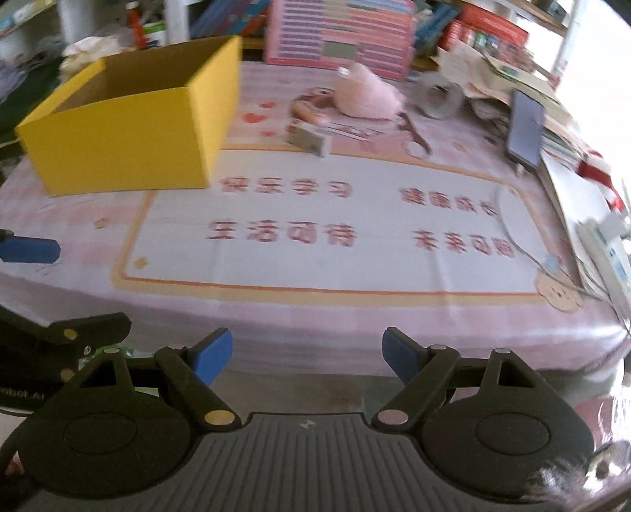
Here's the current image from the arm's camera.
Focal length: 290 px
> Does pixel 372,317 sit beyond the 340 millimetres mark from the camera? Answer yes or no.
No
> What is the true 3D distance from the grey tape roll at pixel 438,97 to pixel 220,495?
The actual distance between the grey tape roll at pixel 438,97 and pixel 220,495 is close to 613 millimetres.
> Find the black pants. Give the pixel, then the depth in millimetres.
The camera can't see the black pants from here.
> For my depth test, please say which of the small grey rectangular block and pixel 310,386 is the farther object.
Given the small grey rectangular block and pixel 310,386, the farther one from the lens is the small grey rectangular block.
